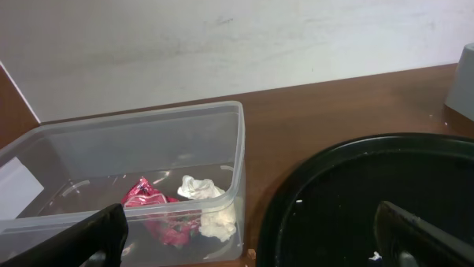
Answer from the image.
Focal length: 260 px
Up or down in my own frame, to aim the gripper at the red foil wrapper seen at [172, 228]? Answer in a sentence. For pointing at the red foil wrapper seen at [172, 228], the required vertical shift in the gripper's frame is down.
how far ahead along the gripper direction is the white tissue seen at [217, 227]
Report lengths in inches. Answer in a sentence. For the fingertips to be even with the white tissue seen at [217, 227], the arm must advance 3.6 inches.
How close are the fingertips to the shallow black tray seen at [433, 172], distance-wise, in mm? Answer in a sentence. From the end effector fingertips to the shallow black tray seen at [433, 172] it is 318 millimetres.
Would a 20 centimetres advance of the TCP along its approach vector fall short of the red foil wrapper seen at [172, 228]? No
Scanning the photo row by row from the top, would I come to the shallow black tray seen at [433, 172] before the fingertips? Yes.
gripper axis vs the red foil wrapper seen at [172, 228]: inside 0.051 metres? No
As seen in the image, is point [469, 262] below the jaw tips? Yes.
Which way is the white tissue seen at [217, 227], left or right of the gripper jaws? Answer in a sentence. Relative to the end effector, the white tissue seen at [217, 227] falls on the left.
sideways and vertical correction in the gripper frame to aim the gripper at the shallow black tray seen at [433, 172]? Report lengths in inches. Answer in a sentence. The in-plane displacement from the gripper axis to the shallow black tray seen at [433, 172] amounts to 8.9 inches to the right and 4.7 inches down.
